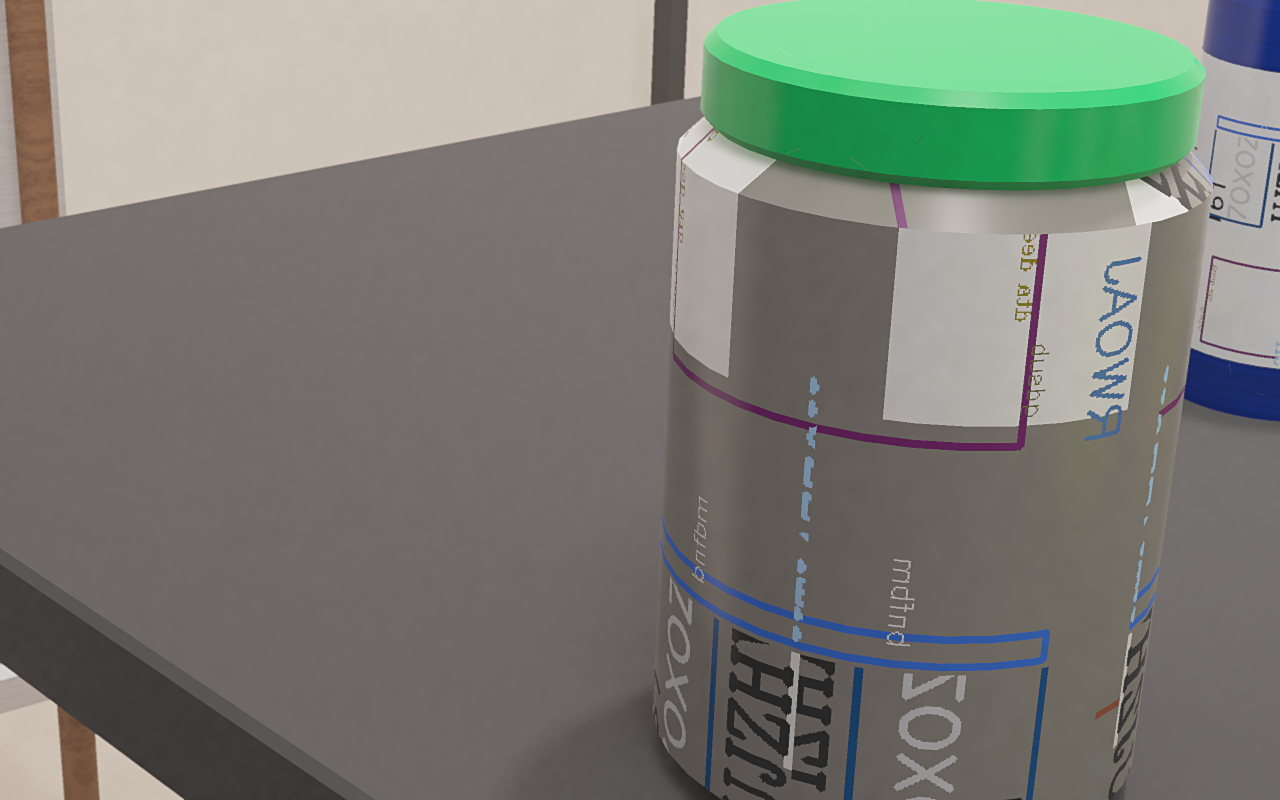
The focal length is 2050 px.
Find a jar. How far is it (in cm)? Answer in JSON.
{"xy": [923, 398], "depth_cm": 31.2}
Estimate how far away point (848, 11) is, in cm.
35.6
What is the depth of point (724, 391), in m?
0.331
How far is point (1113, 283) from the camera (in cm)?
31.1
